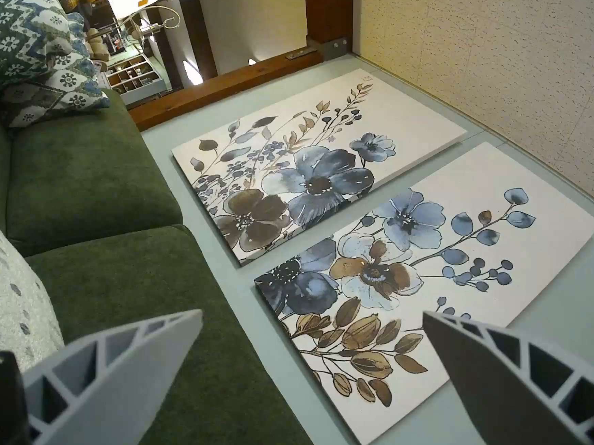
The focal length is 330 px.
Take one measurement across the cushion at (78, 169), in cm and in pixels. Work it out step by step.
Physical span: about 42.8 cm
Endpoints: (10, 185), (150, 154)
Span in pixels = sqrt((150 - 10)^2 + (185 - 154)^2) = 143 px
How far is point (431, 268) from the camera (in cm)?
110.6
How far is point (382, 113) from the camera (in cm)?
165.7
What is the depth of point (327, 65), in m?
2.10
